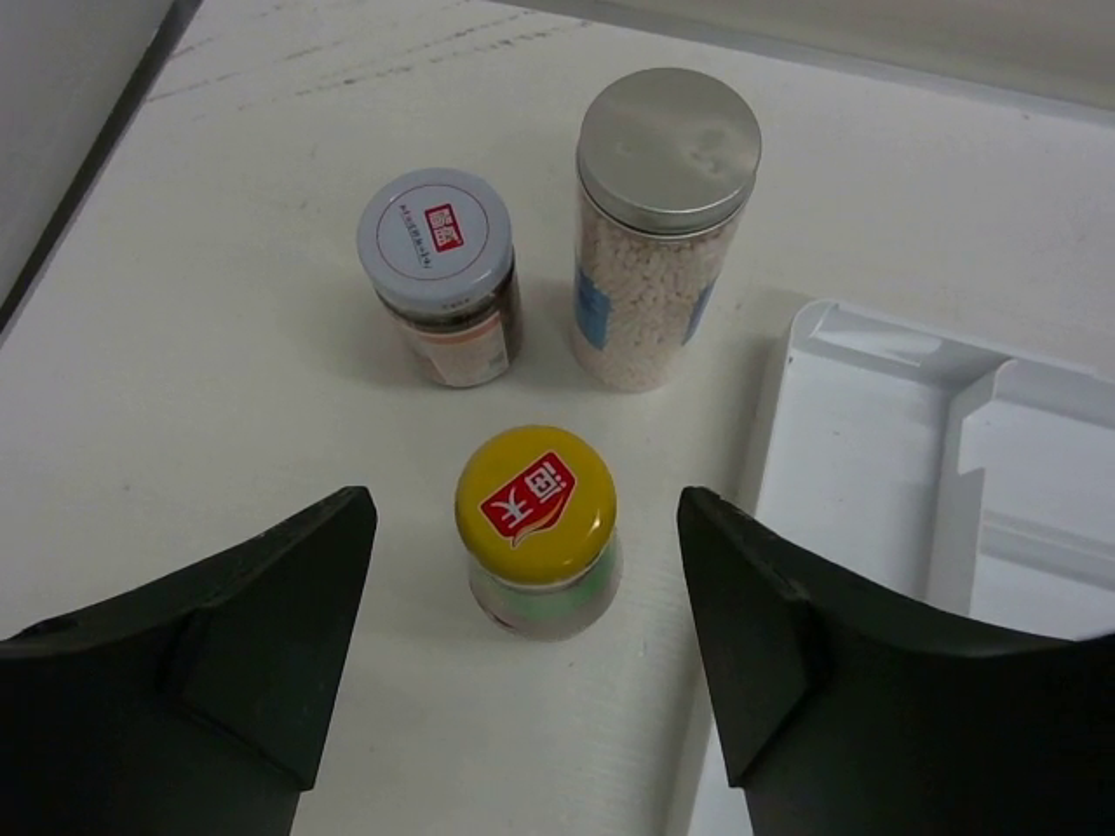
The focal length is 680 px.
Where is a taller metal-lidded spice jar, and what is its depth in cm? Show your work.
Pixel: (662, 244)
Edges: (579, 229), (736, 232)
Apparent size = sqrt((736 - 579)^2 + (232 - 229)^2) = 157 px
Actual size ≈ 5.3 cm
Depth = focal length * actual size / apparent size = 680 * 5.3 / 157 = 23.0 cm
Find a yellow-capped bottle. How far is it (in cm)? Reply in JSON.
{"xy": [537, 523], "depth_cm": 13.5}
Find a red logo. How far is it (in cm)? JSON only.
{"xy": [445, 229], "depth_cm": 26.6}
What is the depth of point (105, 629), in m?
0.073
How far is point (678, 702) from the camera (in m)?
0.300
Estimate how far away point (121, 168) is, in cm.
39.5
